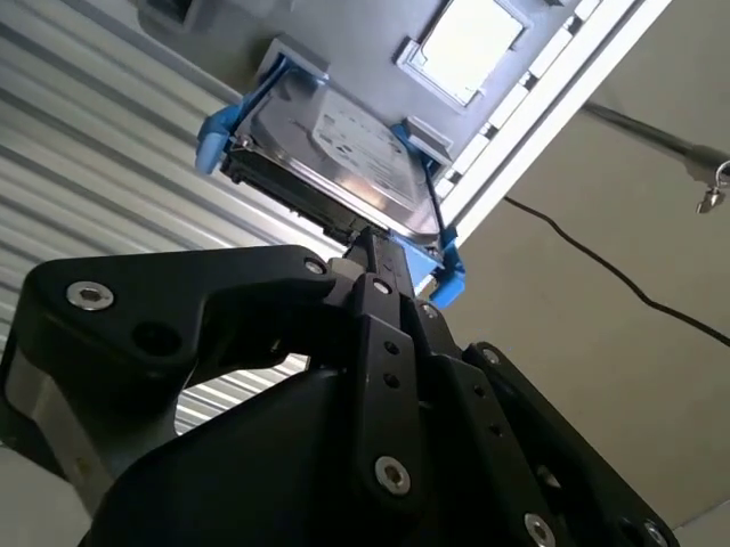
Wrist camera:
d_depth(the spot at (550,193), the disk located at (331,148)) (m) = 1.01
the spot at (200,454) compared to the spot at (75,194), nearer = spot at (200,454)
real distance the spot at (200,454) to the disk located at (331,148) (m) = 0.16
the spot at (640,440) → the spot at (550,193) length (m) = 1.29
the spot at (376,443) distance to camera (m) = 0.07
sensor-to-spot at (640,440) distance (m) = 1.85
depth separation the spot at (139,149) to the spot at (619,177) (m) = 0.87
